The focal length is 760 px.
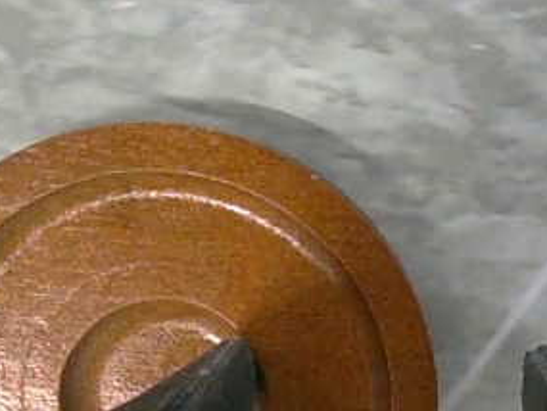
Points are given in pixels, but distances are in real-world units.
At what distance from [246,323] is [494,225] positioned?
0.054 m

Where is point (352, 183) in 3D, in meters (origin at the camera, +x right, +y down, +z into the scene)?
(0.016, -0.004, 0.155)

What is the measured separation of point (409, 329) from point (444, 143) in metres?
0.039

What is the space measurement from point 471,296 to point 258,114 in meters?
0.057

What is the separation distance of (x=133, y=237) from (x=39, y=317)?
2.5 cm

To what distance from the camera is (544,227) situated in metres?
0.149

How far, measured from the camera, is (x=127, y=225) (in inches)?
6.12

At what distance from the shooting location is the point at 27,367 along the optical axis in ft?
0.526

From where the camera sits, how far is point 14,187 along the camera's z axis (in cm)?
15.8

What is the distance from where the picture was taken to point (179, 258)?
154mm

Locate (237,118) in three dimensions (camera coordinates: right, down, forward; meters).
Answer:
(-0.007, -0.017, 0.159)

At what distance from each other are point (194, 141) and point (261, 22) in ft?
0.090

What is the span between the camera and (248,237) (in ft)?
0.500

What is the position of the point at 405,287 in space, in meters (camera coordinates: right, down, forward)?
(0.026, 0.016, 0.148)

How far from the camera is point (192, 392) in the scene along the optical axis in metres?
0.116

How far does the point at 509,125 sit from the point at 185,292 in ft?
0.240

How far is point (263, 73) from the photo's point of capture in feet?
0.517

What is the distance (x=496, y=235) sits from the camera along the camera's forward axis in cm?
15.1
